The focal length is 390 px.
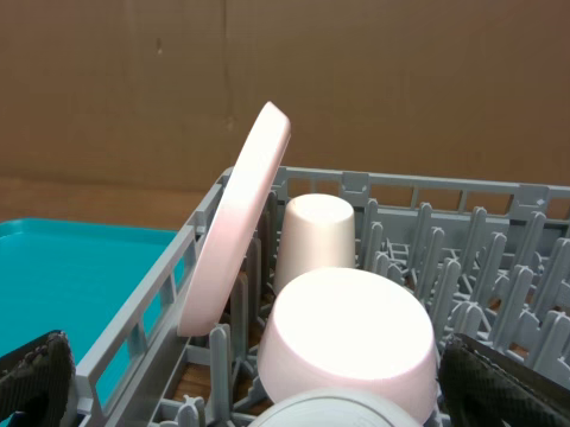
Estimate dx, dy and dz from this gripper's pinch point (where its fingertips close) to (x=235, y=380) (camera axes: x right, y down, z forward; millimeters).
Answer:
(-30, 93, 196)

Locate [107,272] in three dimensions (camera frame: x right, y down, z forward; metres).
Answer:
(-0.203, 0.067, 0.425)

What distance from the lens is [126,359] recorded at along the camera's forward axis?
31.2 cm

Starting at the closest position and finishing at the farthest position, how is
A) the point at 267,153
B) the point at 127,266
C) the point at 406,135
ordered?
the point at 267,153, the point at 127,266, the point at 406,135

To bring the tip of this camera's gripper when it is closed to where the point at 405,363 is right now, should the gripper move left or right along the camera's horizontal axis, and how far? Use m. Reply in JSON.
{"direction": "right", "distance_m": 0.073}

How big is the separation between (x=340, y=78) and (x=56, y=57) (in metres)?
0.44

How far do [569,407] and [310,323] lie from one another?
17.8 cm

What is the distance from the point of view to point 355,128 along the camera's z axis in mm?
576

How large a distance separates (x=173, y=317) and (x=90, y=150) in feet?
1.56

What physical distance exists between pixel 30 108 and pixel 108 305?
44.5 cm

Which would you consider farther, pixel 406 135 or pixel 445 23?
pixel 406 135

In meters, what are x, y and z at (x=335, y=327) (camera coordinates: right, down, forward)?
(0.030, 0.068, 0.233)

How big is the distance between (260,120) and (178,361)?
0.640 feet

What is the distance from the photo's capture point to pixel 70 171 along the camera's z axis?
2.174 feet

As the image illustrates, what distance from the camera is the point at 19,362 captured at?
7.2 cm

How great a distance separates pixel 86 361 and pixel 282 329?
10.8 cm

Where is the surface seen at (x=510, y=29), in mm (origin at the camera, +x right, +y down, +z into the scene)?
(281, -232, 501)

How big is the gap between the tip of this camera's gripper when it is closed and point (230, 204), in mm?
129

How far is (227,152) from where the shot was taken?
61.3cm

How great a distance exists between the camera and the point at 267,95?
568 mm

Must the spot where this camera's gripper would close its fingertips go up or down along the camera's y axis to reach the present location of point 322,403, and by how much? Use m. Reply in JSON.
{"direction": "down", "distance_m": 0.049}

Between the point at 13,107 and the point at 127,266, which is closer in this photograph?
the point at 127,266

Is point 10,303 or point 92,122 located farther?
point 92,122

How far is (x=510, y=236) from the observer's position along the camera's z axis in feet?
1.49

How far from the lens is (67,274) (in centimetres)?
41.7

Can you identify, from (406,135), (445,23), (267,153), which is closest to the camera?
(267,153)

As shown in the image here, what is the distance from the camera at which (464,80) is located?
0.53m
